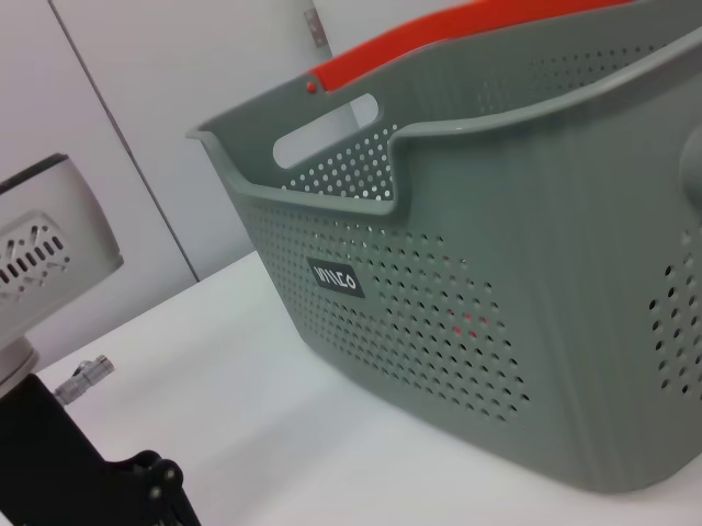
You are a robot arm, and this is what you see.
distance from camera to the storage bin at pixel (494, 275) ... 272 millimeters
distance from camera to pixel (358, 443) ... 417 millimeters
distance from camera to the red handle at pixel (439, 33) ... 559 millimeters
